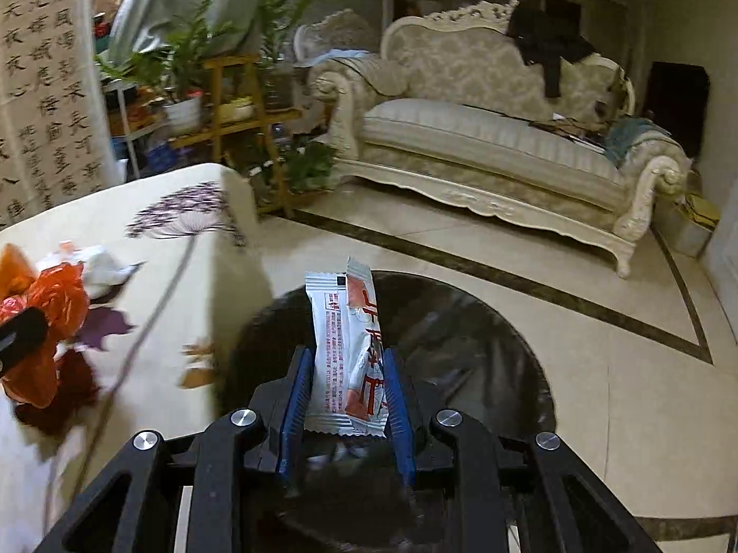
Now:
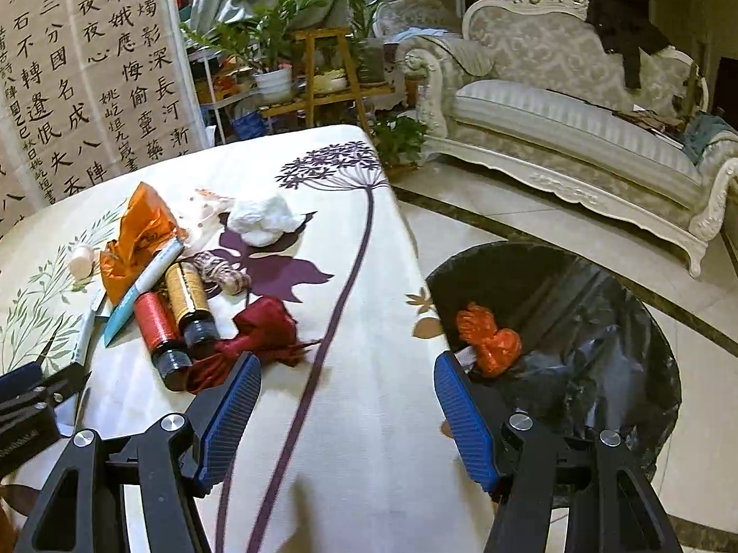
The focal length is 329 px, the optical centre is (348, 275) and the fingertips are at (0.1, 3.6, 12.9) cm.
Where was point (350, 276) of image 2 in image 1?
[145, 327]
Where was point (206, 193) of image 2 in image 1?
[68, 246]
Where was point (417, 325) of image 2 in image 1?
[183, 375]
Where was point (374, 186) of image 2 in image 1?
[201, 231]
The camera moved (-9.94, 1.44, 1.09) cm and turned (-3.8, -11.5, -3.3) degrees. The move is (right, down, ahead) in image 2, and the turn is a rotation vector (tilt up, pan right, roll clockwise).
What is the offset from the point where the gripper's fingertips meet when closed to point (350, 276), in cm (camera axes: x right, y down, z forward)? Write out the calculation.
In image 1: (145, 327)
Lens distortion: too large to triangulate
Depth by eye ≈ 20.8 cm
Right of the camera = (x − centre x) × depth / focal length = (350 − 348) × 20.8 / 329 = 0.1 cm
Down from the camera = (y − centre y) × depth / focal length = (276 − 275) × 20.8 / 329 = 0.1 cm
From the fingertips = (right, down, depth) − fingertips = (0.1, 0.1, 20.8) − (0.1, 3.6, 12.9) = (0.0, -3.5, 7.9) cm
Between the fingers? no
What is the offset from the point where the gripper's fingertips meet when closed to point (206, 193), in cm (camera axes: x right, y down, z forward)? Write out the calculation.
In image 1: (68, 246)
Lens distortion: too large to triangulate
Depth by eye ≈ 27.9 cm
Right of the camera ≈ -13.2 cm
Down from the camera ≈ -7.7 cm
From the fingertips = (right, down, depth) − fingertips = (-13.2, -7.7, 27.9) − (0.1, 3.6, 12.9) = (-13.3, -11.3, 15.0) cm
Between the fingers? no
